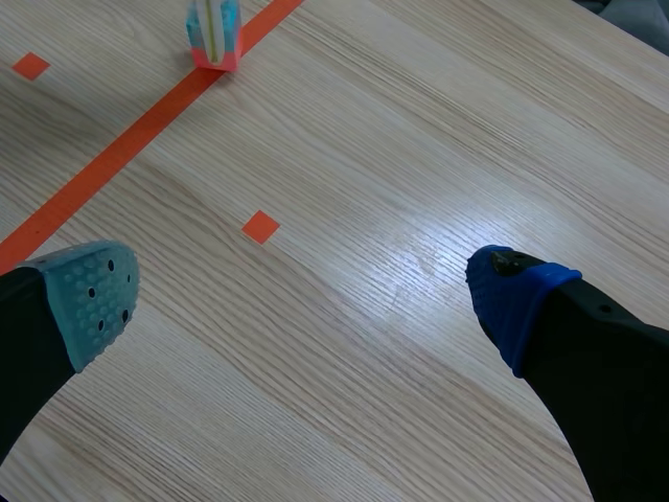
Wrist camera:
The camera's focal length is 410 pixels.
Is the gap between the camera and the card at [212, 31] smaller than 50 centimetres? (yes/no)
yes
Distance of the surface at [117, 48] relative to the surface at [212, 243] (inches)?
7.3 inches
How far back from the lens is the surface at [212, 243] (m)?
0.288 metres
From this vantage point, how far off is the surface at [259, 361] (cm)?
26.7 centimetres
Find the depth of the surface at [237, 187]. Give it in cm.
30.4 centimetres
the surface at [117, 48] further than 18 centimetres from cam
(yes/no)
yes
